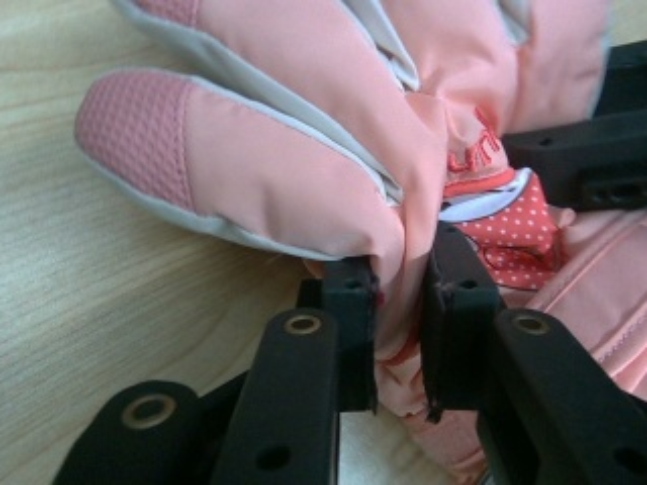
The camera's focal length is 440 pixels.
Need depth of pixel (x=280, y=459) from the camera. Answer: 49 mm
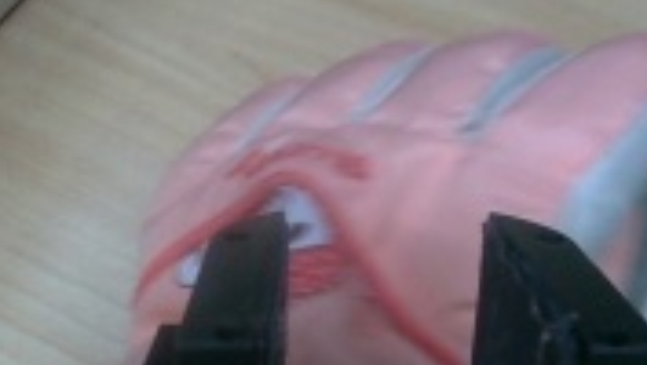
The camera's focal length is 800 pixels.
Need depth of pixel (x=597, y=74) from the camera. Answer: 159 mm
